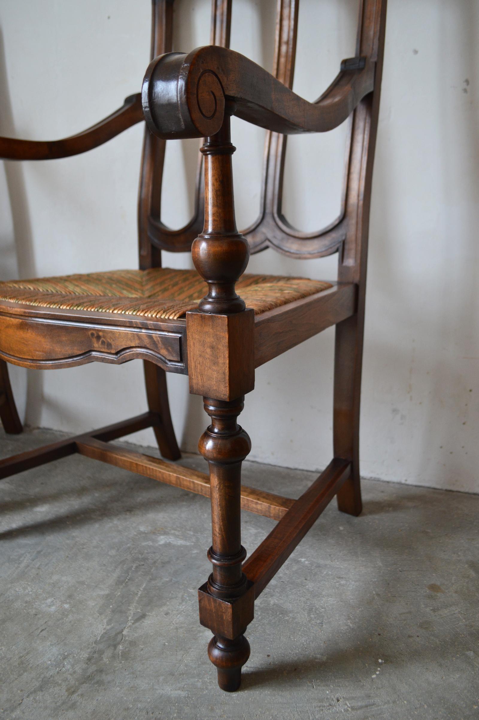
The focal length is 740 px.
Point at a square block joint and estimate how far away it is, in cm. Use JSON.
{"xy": [226, 612], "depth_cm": 89.2}
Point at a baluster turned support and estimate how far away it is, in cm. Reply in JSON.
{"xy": [221, 405], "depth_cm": 83.7}
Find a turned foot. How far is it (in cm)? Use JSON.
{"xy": [228, 660], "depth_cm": 91.3}
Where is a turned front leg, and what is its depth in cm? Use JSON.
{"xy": [227, 544], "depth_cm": 89.2}
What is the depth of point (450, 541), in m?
1.25
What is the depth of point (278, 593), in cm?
112.0
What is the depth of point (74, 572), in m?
1.18
